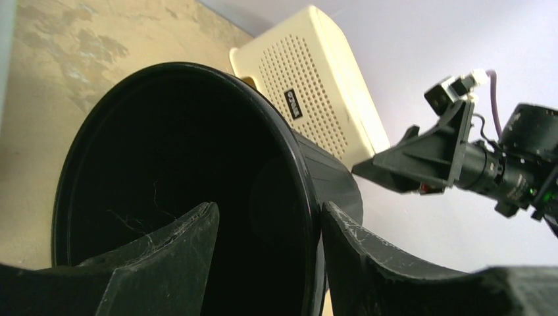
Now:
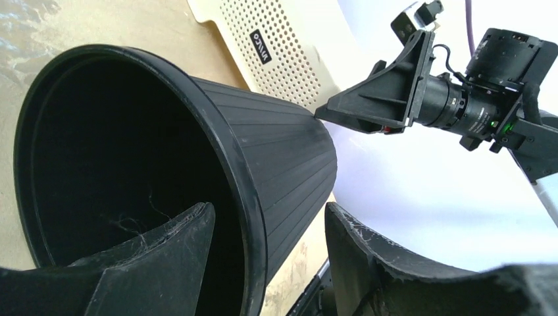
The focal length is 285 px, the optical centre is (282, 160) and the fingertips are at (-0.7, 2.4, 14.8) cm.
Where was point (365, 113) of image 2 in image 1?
[409, 171]
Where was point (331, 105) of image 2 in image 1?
[377, 160]
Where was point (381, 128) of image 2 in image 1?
[419, 188]
